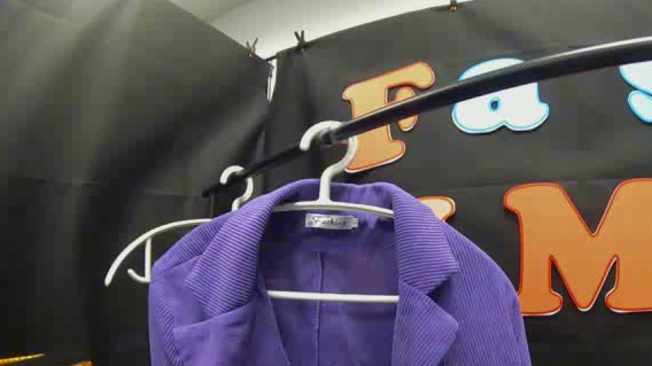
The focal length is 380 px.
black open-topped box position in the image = no black open-topped box visible
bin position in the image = not in this picture
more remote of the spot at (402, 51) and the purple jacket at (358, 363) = the spot at (402, 51)
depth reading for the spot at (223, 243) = 34.2 centimeters
